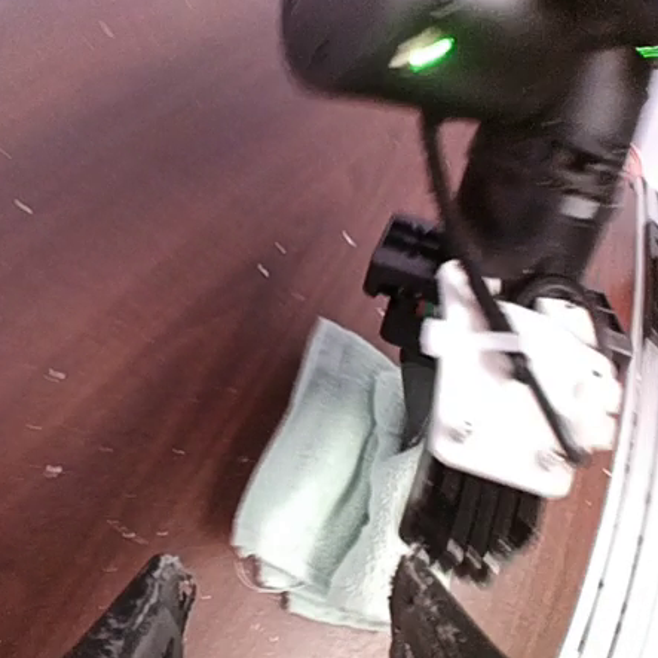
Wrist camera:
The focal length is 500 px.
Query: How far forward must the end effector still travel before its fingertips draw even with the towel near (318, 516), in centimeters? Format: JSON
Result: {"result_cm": 9}
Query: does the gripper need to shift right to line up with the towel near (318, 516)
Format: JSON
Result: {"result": true}
